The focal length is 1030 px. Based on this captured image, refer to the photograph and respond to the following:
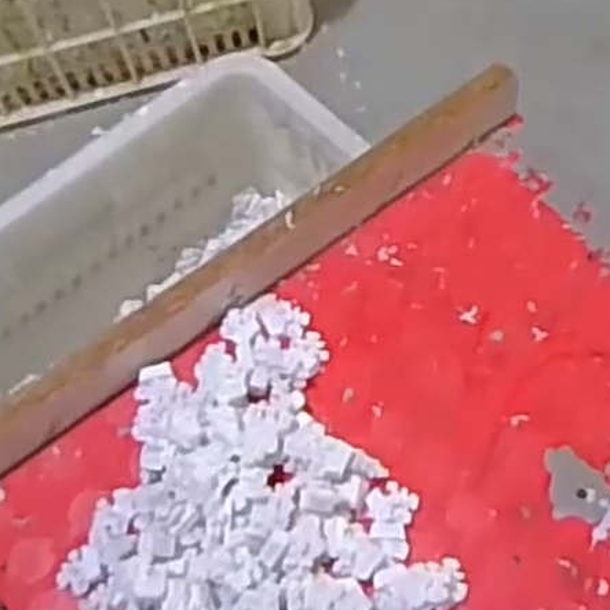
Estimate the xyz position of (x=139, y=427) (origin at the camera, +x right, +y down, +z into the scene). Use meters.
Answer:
(-0.107, 0.080, 0.678)

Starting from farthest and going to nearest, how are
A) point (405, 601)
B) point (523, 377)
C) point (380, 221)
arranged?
1. point (380, 221)
2. point (523, 377)
3. point (405, 601)

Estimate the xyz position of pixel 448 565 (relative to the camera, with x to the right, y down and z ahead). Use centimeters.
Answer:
(8.6, 15.5, 60.7)

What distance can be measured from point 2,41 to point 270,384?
0.64m

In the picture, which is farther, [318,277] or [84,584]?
[318,277]

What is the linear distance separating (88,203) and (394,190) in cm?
25.5

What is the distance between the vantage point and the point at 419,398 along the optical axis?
676mm

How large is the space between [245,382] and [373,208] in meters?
0.16

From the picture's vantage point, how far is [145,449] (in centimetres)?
65.1

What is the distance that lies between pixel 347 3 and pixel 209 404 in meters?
0.74

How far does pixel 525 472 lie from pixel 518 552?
5.2 centimetres

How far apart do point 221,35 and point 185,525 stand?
713 mm

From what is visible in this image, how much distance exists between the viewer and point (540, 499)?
630mm

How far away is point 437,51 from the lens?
48.08 inches

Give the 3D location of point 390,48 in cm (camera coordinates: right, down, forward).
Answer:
(10.1, -30.1, 122.3)

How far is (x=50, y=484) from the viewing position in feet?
2.21

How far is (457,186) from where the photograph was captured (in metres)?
0.74

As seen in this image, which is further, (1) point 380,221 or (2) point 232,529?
(1) point 380,221

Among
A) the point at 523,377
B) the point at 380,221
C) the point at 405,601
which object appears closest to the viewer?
the point at 405,601

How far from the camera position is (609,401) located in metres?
0.65

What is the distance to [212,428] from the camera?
0.65 m

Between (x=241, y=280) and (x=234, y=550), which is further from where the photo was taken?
(x=241, y=280)

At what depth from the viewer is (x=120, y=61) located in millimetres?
1188
